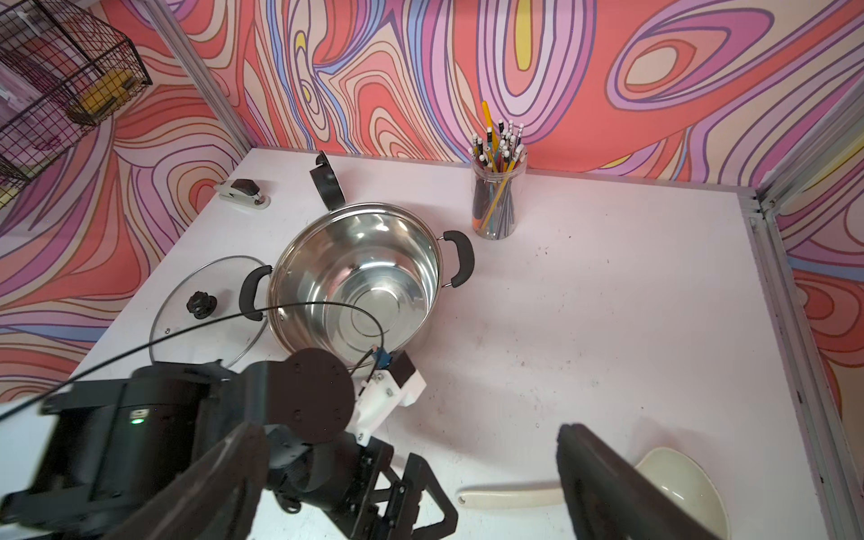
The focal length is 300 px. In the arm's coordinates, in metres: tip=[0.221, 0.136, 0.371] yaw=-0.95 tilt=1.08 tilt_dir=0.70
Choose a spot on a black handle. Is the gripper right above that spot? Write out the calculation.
Black handle: pixel (250, 284)
Where the gripper would land: (458, 482)
Error right in the image: about -0.291 m
Error up in the image: about 0.226 m
Image right, in the arm's axes = (cos(yaw), sin(yaw)) = (cos(-0.95), sin(-0.95)) = (0.582, -0.813)
Image up, in the arm's axes = (-sin(yaw), cos(yaw)) = (0.813, 0.582)
Move = error right * image right + error up * image up = -0.291 * (0.582, -0.813) + 0.226 * (0.813, 0.582) = (0.014, 0.368) m
New position = tip + move = (0.221, 0.136) + (0.014, 0.368) = (0.235, 0.504) m
Length of the move = sqrt(0.014^2 + 0.368^2) = 0.368 m
Lined up (within 0.02 m)? 0.368 >= 0.02, so no
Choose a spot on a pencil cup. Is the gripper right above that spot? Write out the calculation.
Pencil cup: pixel (496, 188)
Where the gripper would land: (458, 482)
Error right in the image: about 0.088 m
Error up in the image: about 0.361 m
Image right, in the arm's axes = (cos(yaw), sin(yaw)) = (cos(-0.95), sin(-0.95)) = (0.582, -0.813)
Image up, in the arm's axes = (-sin(yaw), cos(yaw)) = (0.813, 0.582)
Move = error right * image right + error up * image up = 0.088 * (0.582, -0.813) + 0.361 * (0.813, 0.582) = (0.345, 0.139) m
New position = tip + move = (0.221, 0.136) + (0.345, 0.139) = (0.566, 0.275) m
Length of the move = sqrt(0.345^2 + 0.139^2) = 0.372 m
Lined up (within 0.02 m)? 0.372 >= 0.02, so no
